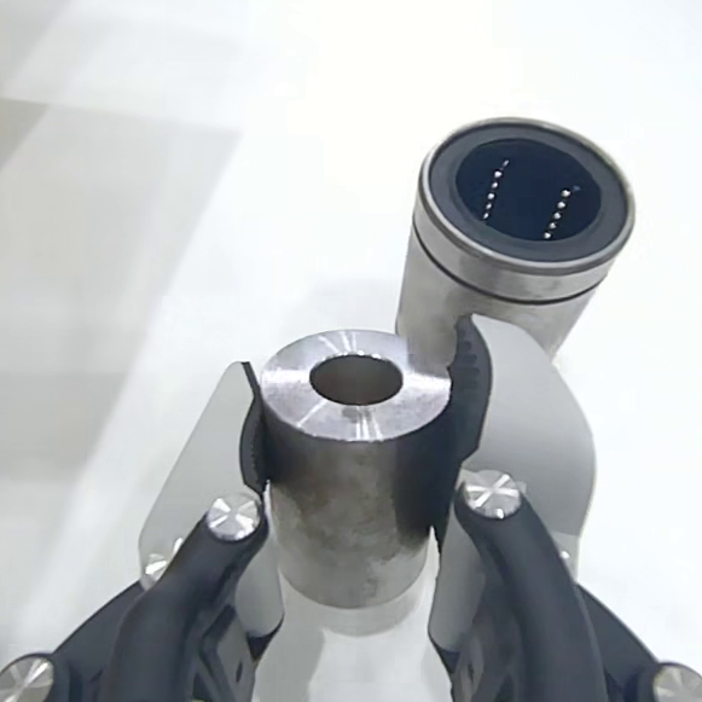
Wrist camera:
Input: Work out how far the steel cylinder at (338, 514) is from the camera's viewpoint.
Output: 11.0 centimeters
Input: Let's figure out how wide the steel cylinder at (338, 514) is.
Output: 3.2 centimeters
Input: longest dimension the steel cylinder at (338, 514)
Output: 6.0 centimeters
